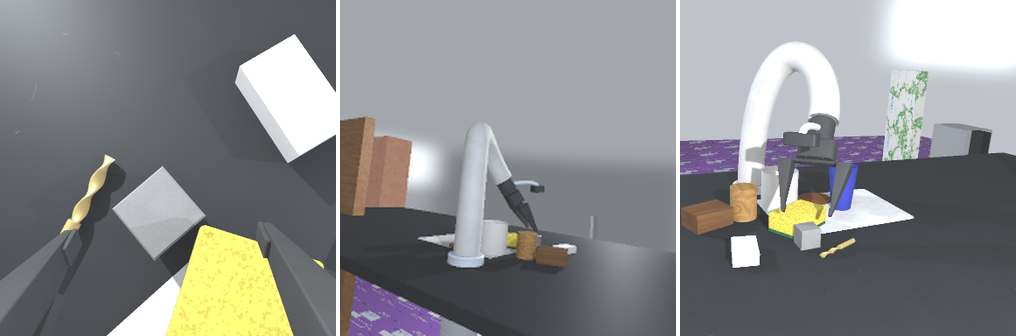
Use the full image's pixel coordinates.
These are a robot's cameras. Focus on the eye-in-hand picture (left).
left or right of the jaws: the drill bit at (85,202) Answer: Left.
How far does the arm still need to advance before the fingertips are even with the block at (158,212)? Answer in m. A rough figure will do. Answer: 0.02 m.
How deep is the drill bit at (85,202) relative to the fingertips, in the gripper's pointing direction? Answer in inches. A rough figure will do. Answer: 2 in.
